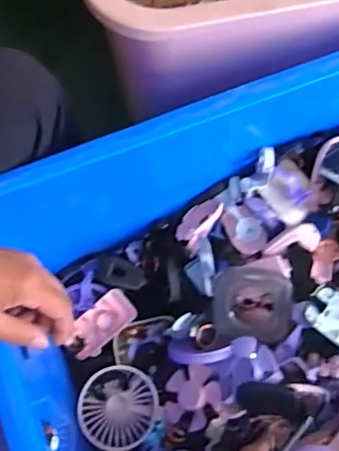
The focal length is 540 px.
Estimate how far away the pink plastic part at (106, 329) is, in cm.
66.7
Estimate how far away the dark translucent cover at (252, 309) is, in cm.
61.4
